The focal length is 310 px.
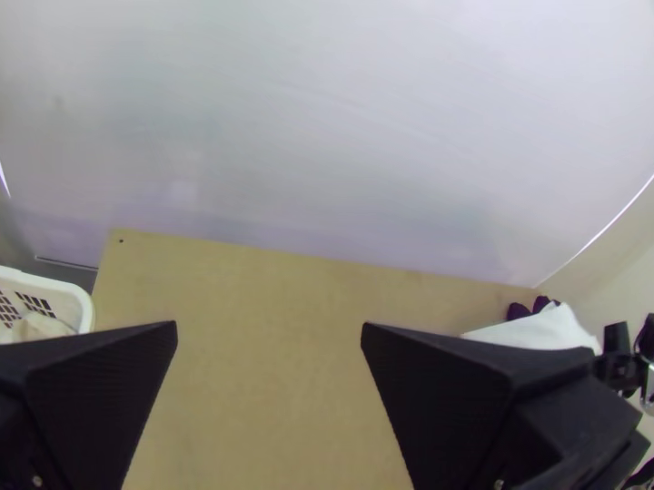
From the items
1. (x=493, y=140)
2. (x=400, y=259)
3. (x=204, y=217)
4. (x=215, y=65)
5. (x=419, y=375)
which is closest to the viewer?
(x=419, y=375)

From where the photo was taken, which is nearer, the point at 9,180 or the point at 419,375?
the point at 419,375

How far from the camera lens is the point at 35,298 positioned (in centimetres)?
33.5

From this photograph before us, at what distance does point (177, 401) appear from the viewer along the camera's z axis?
34.3 centimetres

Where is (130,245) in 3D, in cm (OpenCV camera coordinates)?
(-31.8, 0.0, 43.9)

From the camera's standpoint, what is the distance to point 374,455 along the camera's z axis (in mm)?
402

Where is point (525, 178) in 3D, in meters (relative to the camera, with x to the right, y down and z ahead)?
(0.476, -0.154, 0.621)

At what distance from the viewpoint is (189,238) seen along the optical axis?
0.493 metres

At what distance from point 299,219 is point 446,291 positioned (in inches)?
14.49

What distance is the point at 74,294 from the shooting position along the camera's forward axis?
1.122 ft

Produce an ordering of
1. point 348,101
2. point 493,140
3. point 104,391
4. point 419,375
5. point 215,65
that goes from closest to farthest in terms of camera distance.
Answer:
point 104,391
point 419,375
point 215,65
point 348,101
point 493,140

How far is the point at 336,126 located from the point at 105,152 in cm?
42.1

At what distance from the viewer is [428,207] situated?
66.8 centimetres

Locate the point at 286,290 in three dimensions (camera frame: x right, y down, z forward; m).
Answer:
(-0.066, 0.076, 0.513)

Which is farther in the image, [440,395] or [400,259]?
[400,259]

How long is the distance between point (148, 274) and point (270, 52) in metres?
0.383

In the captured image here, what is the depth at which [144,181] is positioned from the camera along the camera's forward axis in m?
0.521

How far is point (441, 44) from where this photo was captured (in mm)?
383

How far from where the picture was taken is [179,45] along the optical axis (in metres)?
0.342

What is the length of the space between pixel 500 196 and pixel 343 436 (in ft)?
1.988

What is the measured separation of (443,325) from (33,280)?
29.75 inches

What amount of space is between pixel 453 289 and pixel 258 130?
53.9 cm

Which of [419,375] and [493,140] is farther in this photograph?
[493,140]
